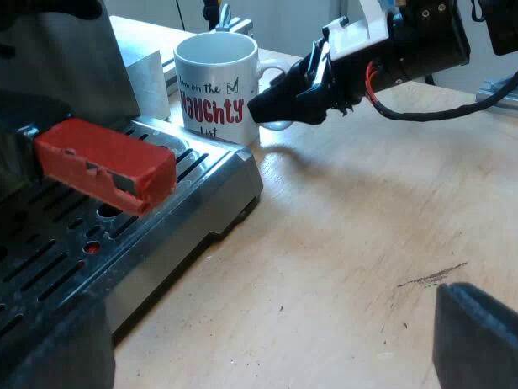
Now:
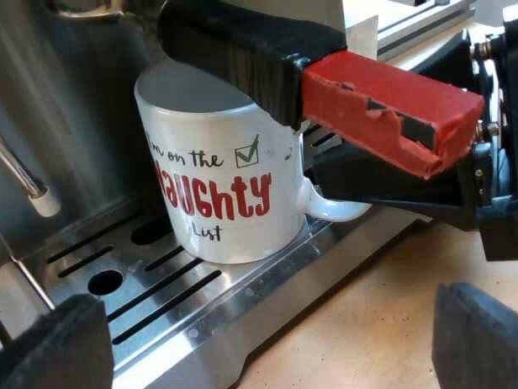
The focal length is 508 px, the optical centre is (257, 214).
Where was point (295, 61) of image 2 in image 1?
[25, 133]
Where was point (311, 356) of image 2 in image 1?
[128, 374]
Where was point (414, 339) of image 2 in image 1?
[217, 337]
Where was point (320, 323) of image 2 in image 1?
[135, 342]
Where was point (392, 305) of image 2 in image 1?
[197, 311]
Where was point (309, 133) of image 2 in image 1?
hidden
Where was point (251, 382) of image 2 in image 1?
out of view
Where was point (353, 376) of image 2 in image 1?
[167, 382]
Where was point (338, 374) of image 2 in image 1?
[153, 384]
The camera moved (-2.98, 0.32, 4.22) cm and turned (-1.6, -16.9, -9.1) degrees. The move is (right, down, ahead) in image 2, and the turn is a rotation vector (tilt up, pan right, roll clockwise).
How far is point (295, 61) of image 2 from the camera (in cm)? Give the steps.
Same point in image 1: (25, 133)
Lens distortion: small
Corrected for the turn = (25, 133) rotated by (1.6, 16.9, 9.1) degrees = (203, 104)
Parallax in x = 203 - 295 = -92 px
Pixels from centre = 203 - 257 = -54 px
Depth = (focal length · move right - pixels from centre · move ahead) / parallax = (508 · (-2.98) - (-54) · 4.22) / (-92) = (-1513.84 - (-227.88)) / (-92) = -1285.96 / (-92) = 14.0 cm
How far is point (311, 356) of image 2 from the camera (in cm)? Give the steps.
Same point in image 1: (128, 374)
Lens distortion: small
Corrected for the turn = (128, 374) rotated by (1.6, 16.9, 9.1) degrees = (259, 343)
Parallax in x = 259 - 311 = -52 px
Pixels from centre = 259 - 257 = 2 px
Depth = (focal length · move right - pixels from centre · move ahead) / parallax = (508 · (-2.98) - 2 · 4.22) / (-52) = (-1513.84 - 8.44) / (-52) = -1522.28 / (-52) = 29.3 cm
